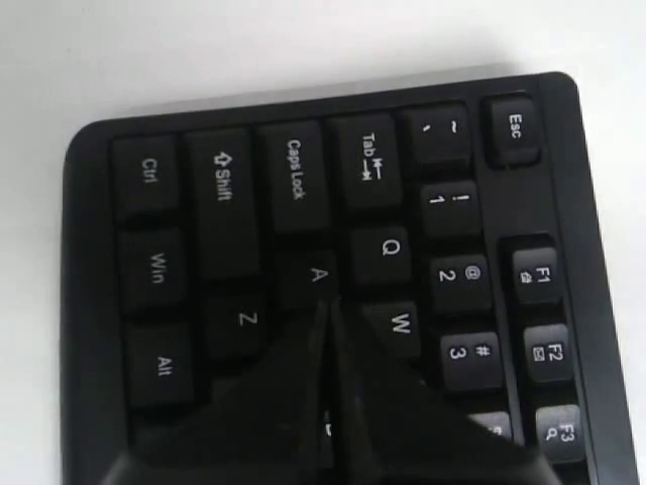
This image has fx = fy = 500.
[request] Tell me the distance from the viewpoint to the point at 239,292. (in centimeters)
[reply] 12.3 centimeters
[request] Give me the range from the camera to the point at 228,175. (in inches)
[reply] 4.9 inches
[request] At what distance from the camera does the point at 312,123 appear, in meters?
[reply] 0.127 meters
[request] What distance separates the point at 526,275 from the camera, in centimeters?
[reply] 12.3 centimeters
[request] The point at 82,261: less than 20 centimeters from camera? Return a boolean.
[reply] true
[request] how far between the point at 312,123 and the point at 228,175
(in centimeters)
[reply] 2.5 centimeters
